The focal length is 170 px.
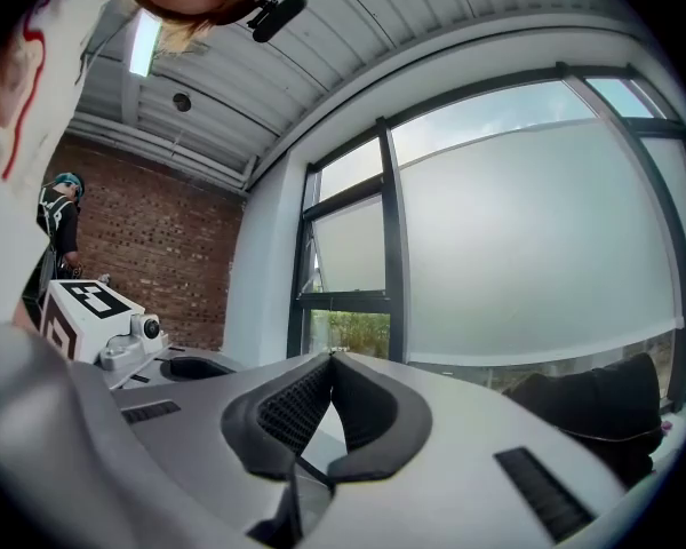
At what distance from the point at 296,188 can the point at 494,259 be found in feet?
5.59

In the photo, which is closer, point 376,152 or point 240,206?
point 376,152

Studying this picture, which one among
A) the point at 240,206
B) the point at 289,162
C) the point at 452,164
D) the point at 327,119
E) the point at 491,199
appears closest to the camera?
the point at 491,199

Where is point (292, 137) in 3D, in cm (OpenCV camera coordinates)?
(-51.6, -141.5, 145.5)

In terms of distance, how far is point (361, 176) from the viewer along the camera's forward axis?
1.30 m

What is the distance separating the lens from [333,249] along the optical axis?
1395mm

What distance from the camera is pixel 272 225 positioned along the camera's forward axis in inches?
55.47

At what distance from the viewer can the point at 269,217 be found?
58.60 inches

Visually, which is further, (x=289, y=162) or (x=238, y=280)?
(x=238, y=280)

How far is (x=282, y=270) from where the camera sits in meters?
1.42

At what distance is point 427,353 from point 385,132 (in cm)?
159.4

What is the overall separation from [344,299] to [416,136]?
4.337 ft

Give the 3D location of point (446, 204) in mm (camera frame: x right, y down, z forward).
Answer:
(600, -398, 877)

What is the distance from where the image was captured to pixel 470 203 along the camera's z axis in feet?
2.60

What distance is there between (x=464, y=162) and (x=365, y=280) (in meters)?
0.98

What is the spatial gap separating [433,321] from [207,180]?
2692 mm

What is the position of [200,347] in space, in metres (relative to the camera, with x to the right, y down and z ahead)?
(-1.674, 0.889, 1.620)

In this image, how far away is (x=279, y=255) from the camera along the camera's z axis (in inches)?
55.20

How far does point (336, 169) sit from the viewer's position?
1.54 meters

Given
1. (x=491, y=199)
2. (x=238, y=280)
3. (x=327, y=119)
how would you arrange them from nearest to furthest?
1. (x=491, y=199)
2. (x=327, y=119)
3. (x=238, y=280)

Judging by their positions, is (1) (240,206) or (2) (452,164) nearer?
(2) (452,164)

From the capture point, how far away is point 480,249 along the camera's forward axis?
29.36 inches

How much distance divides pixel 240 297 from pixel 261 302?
1.653ft
